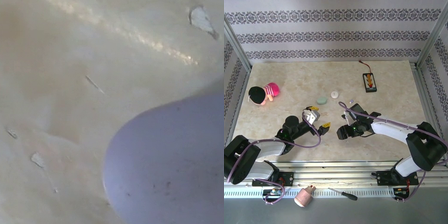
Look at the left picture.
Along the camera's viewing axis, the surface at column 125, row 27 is 0.121 m out.
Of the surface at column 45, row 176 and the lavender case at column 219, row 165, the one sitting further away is the surface at column 45, row 176.
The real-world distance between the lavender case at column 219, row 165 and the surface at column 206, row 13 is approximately 0.050 m.
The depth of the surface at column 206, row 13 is 0.112 m.
